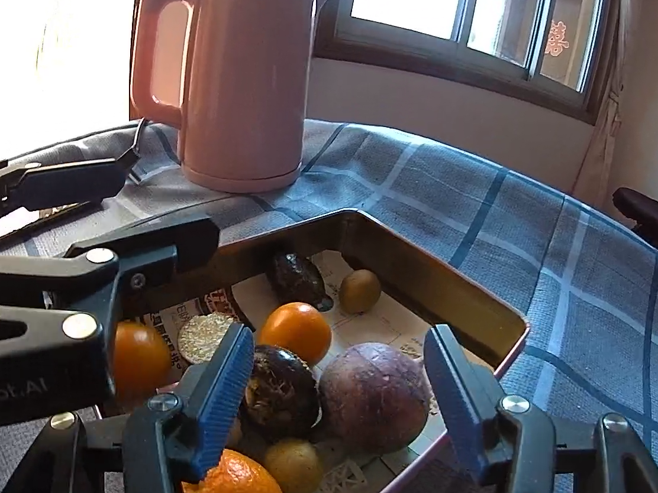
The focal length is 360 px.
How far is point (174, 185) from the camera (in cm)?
34.2
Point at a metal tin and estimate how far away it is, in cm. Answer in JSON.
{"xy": [475, 303], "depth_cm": 20.3}
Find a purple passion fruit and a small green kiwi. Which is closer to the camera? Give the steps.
Purple passion fruit: pixel (374, 395), depth ~ 13.0 cm
Small green kiwi: pixel (360, 291), depth ~ 22.2 cm
Depths: 13.0 < 22.2
Closer: purple passion fruit
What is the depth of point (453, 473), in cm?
14.3
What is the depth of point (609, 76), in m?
1.593
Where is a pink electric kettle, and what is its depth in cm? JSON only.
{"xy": [238, 78], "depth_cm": 31.5}
